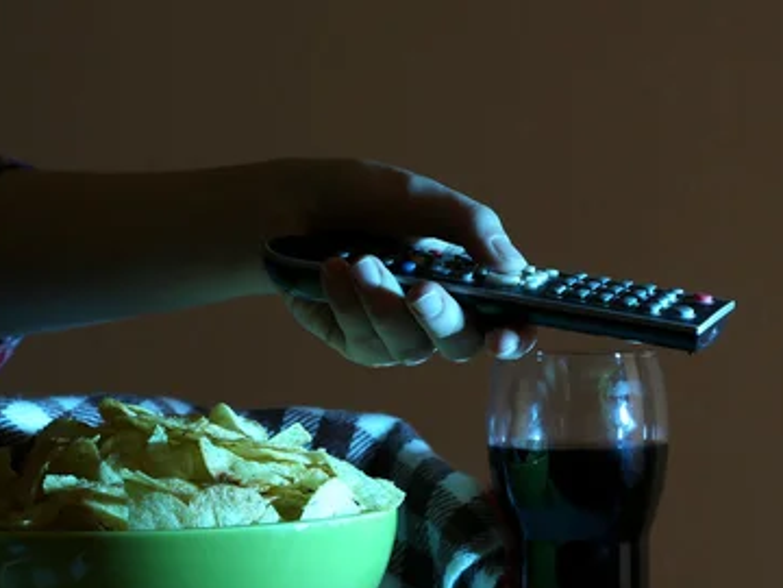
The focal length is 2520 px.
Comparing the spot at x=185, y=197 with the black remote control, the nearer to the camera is the black remote control.
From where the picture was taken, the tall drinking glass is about 1.088 m away.
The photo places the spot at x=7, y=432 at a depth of 1.172 m.
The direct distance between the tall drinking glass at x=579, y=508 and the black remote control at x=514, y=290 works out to 0.098 m.
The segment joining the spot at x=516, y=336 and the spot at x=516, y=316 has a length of 0.017 m.
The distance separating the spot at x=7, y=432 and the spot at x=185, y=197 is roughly 0.198 m.
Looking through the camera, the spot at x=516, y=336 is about 1.111 m away.
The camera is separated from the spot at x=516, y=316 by 1.095 m.
